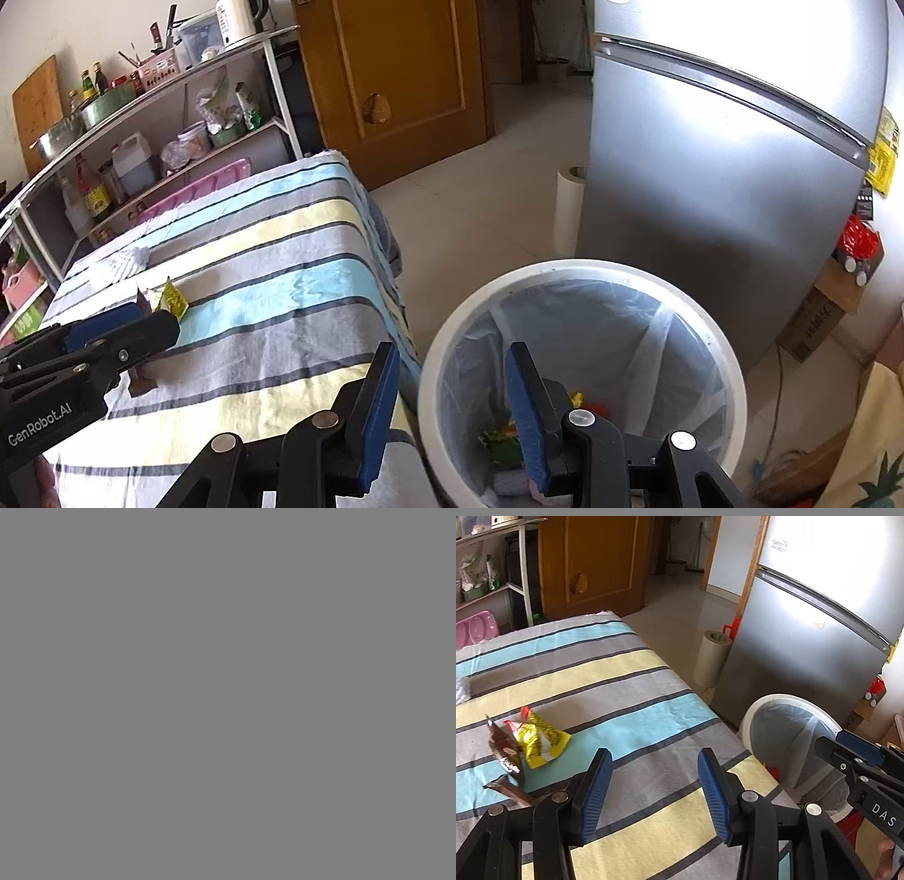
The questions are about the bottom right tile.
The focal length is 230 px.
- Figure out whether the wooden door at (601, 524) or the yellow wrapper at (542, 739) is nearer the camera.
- the yellow wrapper
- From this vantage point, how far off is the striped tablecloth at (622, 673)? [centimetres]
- 27.5 cm
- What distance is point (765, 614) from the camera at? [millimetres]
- 614 mm
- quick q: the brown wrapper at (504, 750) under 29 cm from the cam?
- yes
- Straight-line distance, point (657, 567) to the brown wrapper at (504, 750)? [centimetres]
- 297.1 cm
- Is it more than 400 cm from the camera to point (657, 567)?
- no
